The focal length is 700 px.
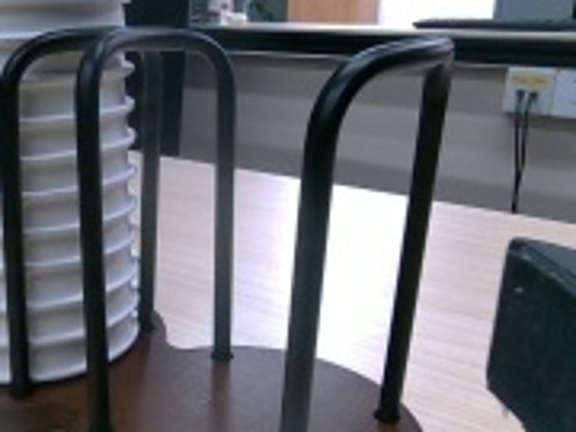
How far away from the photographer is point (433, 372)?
0.933 ft

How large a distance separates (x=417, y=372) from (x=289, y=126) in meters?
1.441

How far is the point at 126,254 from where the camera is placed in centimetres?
24.5

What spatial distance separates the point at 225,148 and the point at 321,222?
9.7 centimetres

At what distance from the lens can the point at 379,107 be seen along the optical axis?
1601 mm

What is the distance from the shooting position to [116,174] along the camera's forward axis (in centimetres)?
23.2

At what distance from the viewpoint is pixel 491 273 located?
40.1 cm

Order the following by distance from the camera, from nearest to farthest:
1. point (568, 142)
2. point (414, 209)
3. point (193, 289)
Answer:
point (414, 209), point (193, 289), point (568, 142)

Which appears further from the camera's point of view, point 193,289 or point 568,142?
point 568,142

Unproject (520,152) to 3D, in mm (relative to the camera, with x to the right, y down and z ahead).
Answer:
(442, -124, 1470)

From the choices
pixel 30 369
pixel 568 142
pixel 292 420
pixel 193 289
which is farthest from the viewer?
pixel 568 142

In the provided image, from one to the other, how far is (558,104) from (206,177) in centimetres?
104.2

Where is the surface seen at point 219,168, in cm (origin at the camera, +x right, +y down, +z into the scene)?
(-2.4, -1.6, 23.7)

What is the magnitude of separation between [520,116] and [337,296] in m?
1.211

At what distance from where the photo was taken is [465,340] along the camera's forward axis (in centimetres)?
31.5

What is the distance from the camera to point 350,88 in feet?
0.462

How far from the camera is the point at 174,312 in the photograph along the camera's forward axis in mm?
322

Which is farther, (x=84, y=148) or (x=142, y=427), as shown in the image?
(x=142, y=427)

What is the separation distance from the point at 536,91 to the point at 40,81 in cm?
136.4

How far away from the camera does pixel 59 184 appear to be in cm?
21.4

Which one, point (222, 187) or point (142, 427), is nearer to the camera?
point (142, 427)

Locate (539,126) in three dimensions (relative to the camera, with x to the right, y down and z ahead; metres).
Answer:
(0.481, -0.175, 1.483)

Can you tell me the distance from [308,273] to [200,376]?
109 millimetres
